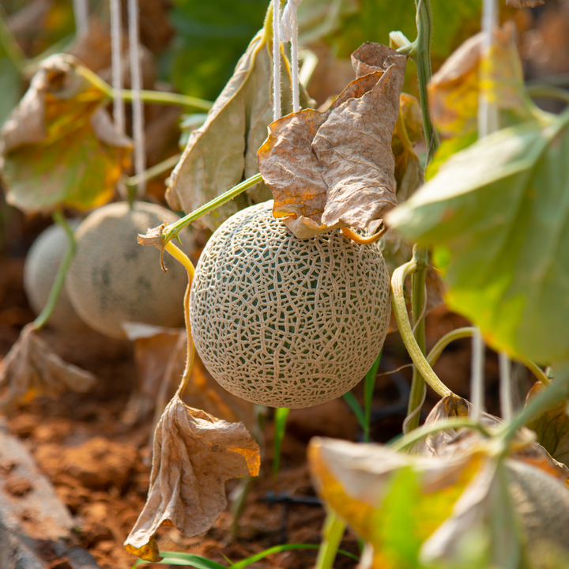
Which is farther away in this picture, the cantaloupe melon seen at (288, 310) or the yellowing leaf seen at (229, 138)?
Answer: the yellowing leaf
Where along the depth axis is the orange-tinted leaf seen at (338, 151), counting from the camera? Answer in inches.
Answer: 25.4in
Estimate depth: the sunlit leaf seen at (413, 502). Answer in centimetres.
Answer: 50.1cm
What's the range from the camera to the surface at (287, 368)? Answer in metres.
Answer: 0.638m
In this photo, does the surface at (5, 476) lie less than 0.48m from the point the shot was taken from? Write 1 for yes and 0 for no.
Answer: 0
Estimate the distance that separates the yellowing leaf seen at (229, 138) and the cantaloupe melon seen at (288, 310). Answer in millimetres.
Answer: 197mm
